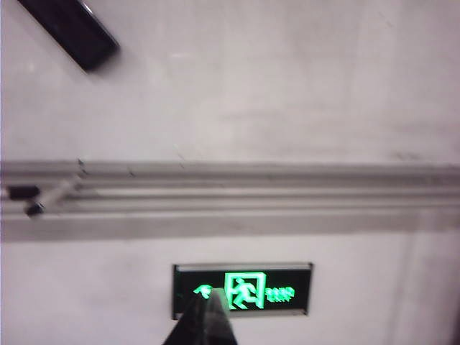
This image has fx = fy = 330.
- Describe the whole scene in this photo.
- The photo shows a pale, whitish surface crossed by a long grey rail, with small dark and light pen-like items at its left end. A black block-shaped object is at the upper left, and a lit green exit sign is mounted lower down. A dark, blurry shape, probably part of the gripper, pokes in at the bottom edge.
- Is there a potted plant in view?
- No, there is no potted plant in view.
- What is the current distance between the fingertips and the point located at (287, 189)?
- The fingertips are 40.1 cm from the point located at (287, 189).
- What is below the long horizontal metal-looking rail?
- A dark sign with a glowing green running figure is below the rail.
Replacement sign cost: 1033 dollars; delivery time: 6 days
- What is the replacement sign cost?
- The replacement sign cost is 1033 dollars.
